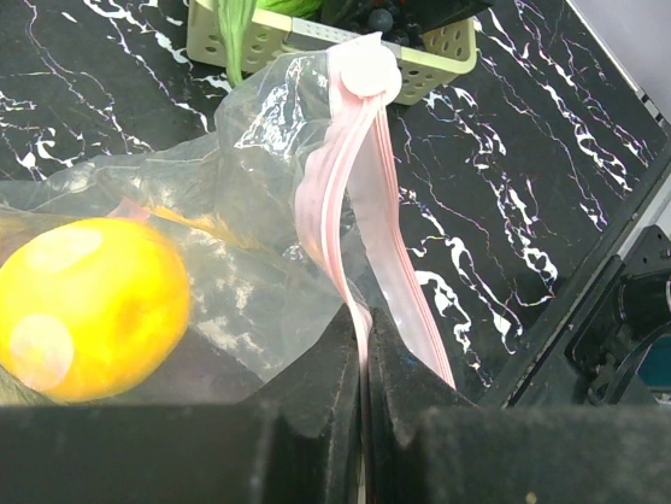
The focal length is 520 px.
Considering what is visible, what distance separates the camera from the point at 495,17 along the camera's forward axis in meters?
0.523

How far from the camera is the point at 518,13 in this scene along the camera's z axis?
0.537 m

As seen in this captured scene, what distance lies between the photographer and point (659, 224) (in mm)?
546

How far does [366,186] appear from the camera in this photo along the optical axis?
146mm

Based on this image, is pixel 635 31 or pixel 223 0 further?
pixel 635 31

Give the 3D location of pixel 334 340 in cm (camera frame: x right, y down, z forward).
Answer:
(0.0, 1.9, 11.0)

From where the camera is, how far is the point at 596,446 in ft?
0.100

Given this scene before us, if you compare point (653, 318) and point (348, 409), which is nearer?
point (348, 409)

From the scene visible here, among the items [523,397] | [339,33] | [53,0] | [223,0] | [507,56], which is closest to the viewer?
[223,0]

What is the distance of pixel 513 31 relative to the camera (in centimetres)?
52.8

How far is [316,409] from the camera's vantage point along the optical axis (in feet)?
0.249

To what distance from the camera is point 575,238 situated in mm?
495

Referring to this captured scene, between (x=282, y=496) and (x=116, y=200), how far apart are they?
33.2cm

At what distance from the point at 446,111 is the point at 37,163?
0.325m

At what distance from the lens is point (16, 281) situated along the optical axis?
22.0 cm

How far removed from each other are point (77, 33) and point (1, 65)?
0.053m

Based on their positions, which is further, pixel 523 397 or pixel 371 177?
pixel 523 397

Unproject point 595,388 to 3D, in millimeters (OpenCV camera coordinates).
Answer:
(235, 123, 451)

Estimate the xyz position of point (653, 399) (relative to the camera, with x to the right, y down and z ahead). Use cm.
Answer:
(31.1, 14.4, 48.4)

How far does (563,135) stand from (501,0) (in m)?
0.156

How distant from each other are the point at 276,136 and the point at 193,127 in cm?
25.1

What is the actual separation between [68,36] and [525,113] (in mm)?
399

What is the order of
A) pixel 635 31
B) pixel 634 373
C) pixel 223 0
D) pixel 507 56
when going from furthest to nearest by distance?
pixel 635 31
pixel 507 56
pixel 634 373
pixel 223 0
